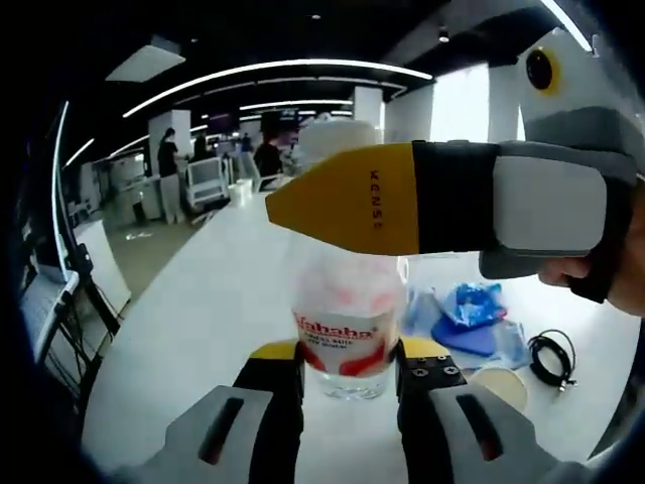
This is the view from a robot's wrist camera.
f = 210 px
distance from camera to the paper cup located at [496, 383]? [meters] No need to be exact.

0.13 m from the camera.

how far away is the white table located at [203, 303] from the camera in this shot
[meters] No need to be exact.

The depth is 0.31 m.

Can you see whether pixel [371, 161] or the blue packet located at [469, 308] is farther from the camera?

the blue packet located at [469, 308]

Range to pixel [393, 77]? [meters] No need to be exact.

3.71 m.

